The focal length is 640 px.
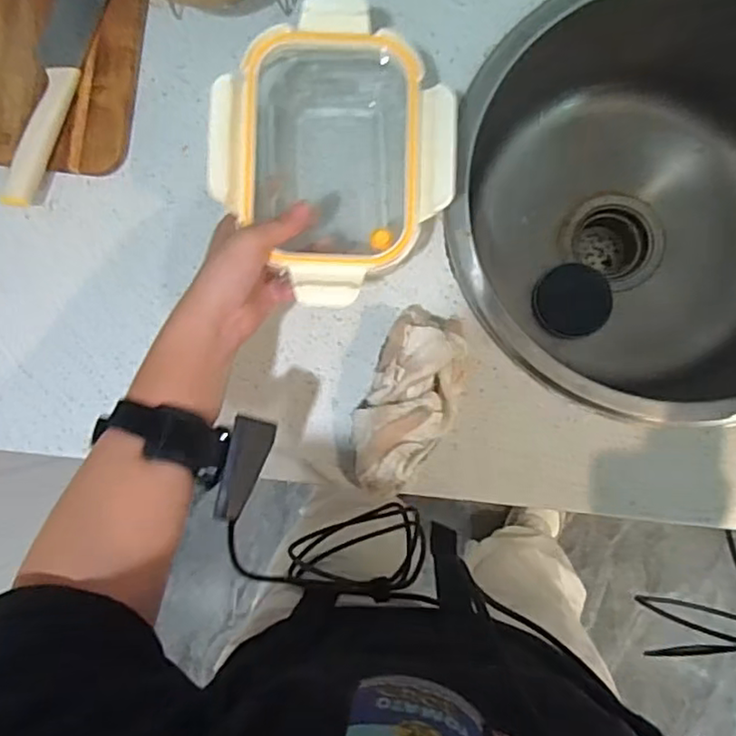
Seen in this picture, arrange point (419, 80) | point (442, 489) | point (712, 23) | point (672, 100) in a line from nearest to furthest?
point (419, 80)
point (442, 489)
point (712, 23)
point (672, 100)

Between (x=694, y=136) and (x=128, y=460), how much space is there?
68.1 cm

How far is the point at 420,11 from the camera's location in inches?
22.59

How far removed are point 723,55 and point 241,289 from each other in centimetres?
57.3

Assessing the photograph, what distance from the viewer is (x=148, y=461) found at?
0.377 meters

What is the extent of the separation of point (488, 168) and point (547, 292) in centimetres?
15.4

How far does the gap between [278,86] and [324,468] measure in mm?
339

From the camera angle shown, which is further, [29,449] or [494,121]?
[494,121]

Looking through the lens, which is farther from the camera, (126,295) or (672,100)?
(672,100)

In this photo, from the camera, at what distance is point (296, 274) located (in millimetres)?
451

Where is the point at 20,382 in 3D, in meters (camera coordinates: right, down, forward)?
(-0.332, 0.014, 0.592)

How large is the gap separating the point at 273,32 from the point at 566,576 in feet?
3.090

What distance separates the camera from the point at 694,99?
71.0cm

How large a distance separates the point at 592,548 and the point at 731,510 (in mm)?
818

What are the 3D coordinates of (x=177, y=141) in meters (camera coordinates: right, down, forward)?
(-0.174, -0.205, 0.572)

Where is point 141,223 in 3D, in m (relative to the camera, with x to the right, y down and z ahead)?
(-0.211, -0.134, 0.583)

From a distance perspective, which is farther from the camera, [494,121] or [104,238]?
[494,121]

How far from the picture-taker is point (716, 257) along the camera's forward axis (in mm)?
737

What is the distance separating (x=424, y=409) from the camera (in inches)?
19.84

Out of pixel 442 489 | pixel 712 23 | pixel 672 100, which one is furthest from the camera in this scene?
pixel 672 100

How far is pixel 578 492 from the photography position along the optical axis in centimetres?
54.2

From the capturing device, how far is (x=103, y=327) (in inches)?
23.16

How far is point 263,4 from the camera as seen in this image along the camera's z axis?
0.580m
